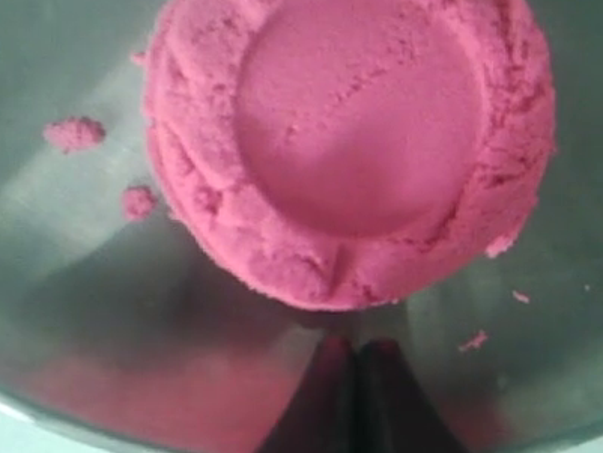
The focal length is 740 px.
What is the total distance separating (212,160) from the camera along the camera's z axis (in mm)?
113

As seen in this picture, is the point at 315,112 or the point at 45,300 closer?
the point at 315,112

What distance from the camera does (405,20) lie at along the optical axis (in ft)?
0.367

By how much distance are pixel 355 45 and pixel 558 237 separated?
0.065 metres

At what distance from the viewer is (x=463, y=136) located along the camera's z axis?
0.114 meters

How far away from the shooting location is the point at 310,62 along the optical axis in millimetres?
112

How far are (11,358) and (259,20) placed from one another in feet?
0.263

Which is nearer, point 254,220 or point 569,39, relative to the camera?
point 254,220

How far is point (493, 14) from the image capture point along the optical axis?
4.37 inches

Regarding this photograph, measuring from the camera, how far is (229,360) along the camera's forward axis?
14.9cm

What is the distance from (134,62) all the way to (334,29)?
48mm

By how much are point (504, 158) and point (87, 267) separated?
83 millimetres

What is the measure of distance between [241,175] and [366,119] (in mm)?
21

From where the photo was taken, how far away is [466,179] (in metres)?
0.116

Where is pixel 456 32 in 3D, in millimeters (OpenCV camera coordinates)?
(24, -30, 112)

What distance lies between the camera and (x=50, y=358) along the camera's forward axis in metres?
0.145

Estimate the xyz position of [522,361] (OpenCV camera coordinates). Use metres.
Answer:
(0.044, 0.027, 0.148)

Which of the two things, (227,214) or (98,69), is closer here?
(227,214)

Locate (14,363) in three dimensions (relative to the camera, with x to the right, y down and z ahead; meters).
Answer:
(-0.053, 0.025, 0.143)

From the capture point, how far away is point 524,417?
14.2cm

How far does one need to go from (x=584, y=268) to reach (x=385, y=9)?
0.073 m
